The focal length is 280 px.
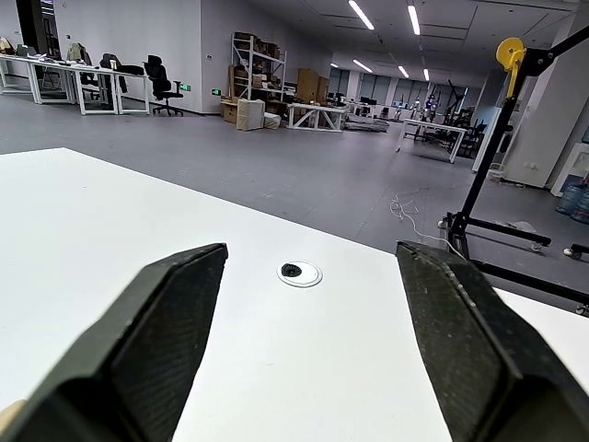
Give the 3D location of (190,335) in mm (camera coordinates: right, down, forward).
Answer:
(-31, 27, 75)

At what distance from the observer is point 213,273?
0.09 m

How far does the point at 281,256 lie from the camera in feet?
1.27

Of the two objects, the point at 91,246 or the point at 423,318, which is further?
the point at 91,246

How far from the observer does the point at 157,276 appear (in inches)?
2.61

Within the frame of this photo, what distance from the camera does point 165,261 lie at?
7.2 cm

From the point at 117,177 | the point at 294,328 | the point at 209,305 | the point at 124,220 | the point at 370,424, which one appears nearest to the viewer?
the point at 209,305

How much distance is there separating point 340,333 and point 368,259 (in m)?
0.16

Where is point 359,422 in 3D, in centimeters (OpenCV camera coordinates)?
(3.9, 13.8, 20.6)

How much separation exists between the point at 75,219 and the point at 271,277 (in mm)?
301

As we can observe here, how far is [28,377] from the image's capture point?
0.20 metres

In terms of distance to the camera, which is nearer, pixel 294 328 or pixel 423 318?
pixel 423 318

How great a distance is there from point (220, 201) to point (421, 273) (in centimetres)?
49.1

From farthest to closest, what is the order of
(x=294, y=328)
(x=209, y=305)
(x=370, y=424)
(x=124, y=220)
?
(x=124, y=220) > (x=294, y=328) > (x=370, y=424) > (x=209, y=305)

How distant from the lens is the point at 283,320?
282 mm

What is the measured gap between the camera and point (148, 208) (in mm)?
457

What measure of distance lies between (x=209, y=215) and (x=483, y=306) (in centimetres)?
45.7

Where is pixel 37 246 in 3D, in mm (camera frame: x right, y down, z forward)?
(-323, 15, 333)

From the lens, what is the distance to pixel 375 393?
228 mm

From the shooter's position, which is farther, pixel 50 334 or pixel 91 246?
pixel 91 246

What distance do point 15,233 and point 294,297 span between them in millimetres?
362

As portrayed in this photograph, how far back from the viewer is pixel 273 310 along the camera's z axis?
0.962 feet

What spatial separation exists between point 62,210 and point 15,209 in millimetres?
58
